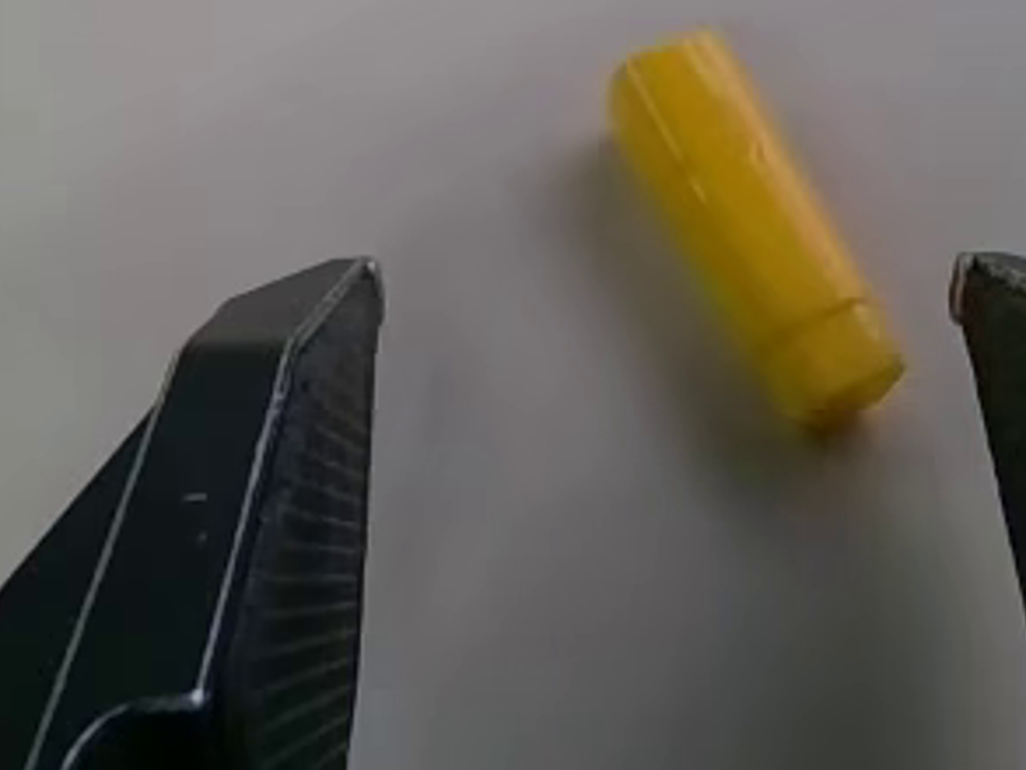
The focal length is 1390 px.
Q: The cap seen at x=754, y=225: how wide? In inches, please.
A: 0.5 in.
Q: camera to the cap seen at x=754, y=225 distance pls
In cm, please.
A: 11.3 cm.
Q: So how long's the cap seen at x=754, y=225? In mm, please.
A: 36 mm.
